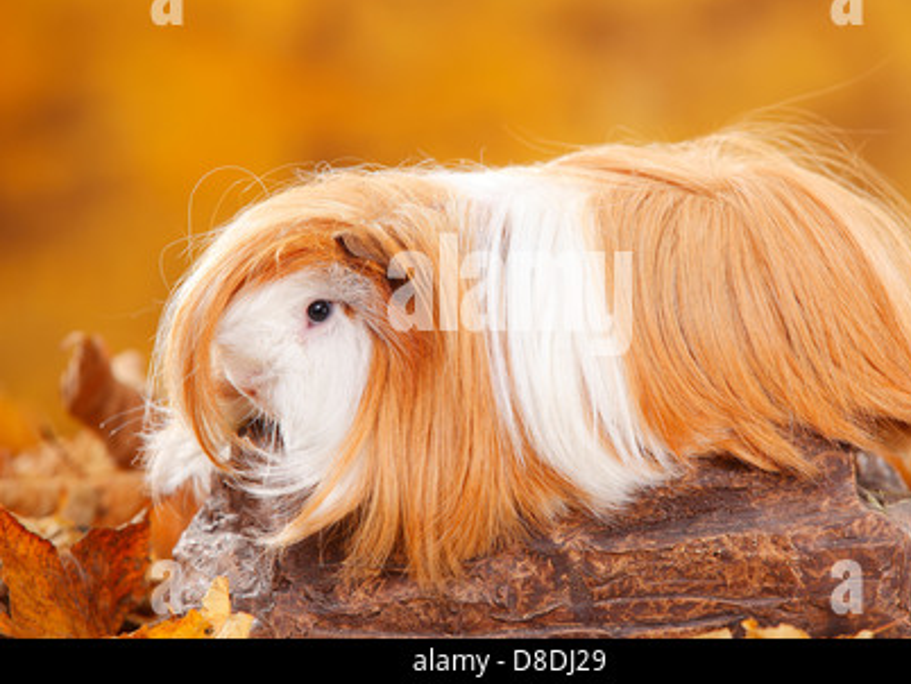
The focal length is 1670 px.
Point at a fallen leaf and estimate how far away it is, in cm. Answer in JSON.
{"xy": [202, 619], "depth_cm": 54.8}
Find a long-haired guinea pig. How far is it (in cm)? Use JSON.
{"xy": [549, 340], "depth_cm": 55.9}
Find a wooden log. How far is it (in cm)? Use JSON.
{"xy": [628, 565], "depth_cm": 54.7}
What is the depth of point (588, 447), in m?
0.55
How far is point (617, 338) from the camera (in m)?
0.56
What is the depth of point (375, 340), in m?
0.56
